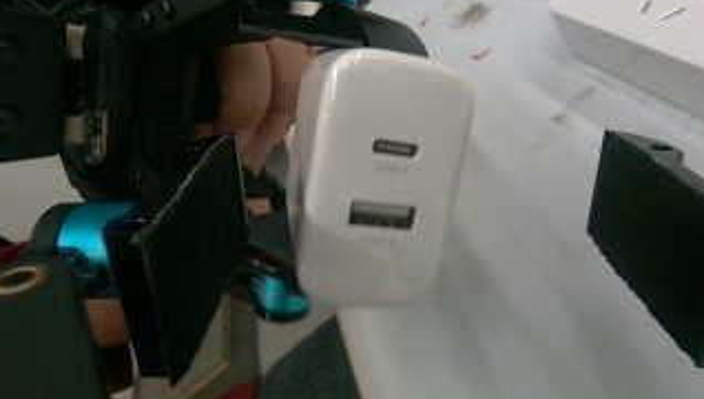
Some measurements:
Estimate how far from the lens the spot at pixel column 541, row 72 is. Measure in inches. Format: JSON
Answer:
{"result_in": 9.7}
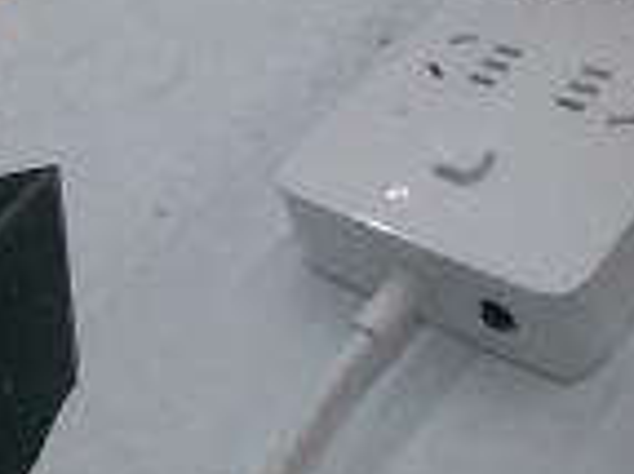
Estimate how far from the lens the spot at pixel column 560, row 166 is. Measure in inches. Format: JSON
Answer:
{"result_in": 8.5}
